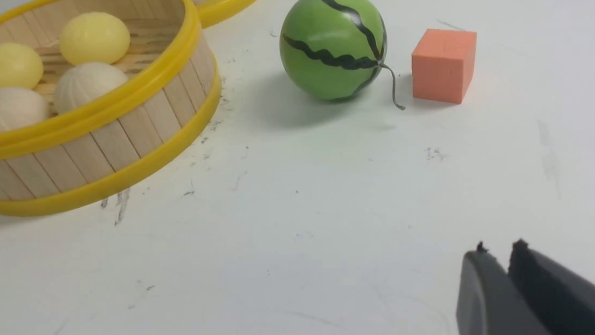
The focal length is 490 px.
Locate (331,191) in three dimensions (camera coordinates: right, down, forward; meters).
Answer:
(0.021, 0.015, 0.302)

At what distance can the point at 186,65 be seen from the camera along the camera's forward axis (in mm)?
333

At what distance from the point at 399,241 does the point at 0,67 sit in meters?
0.32

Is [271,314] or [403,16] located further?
[403,16]

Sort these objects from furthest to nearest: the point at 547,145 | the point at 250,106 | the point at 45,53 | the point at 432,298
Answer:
the point at 45,53, the point at 250,106, the point at 547,145, the point at 432,298

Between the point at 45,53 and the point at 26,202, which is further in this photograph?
the point at 45,53

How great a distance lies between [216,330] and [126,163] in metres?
0.14

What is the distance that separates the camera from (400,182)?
0.30 metres

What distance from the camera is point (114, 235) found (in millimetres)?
312

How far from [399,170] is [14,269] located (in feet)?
0.81

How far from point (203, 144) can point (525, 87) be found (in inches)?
8.88

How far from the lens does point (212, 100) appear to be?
36.9cm

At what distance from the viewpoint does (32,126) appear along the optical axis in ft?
0.98

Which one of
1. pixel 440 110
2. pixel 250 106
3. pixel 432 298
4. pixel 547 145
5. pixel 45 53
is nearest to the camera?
pixel 432 298

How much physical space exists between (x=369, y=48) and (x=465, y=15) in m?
0.13

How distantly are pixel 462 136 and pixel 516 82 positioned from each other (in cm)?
6.2

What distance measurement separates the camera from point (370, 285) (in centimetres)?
25.7

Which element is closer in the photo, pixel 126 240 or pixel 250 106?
pixel 126 240

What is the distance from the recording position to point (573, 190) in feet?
0.89

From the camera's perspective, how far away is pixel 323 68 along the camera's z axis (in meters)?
0.32

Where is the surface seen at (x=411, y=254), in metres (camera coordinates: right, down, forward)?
(0.062, 0.047, 0.264)

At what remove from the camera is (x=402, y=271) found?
0.26 m

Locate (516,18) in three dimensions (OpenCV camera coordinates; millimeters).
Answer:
(170, -116, 379)
